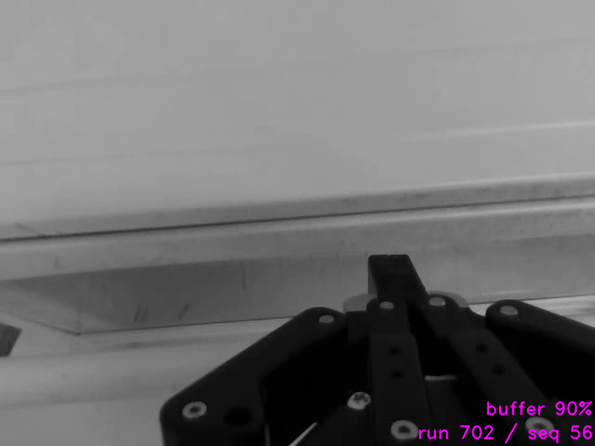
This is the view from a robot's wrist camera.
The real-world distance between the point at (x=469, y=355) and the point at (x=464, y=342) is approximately 0.006 m.
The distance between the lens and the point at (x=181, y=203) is 0.167 m.
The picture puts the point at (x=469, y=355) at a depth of 0.117 m.
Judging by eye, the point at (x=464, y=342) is 0.122 m from the camera.
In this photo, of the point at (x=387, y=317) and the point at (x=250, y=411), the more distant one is the point at (x=387, y=317).
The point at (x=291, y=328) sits 0.138 m from the camera.
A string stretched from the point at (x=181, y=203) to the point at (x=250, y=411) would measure 0.077 m.
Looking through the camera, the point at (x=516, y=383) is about 0.106 m away.
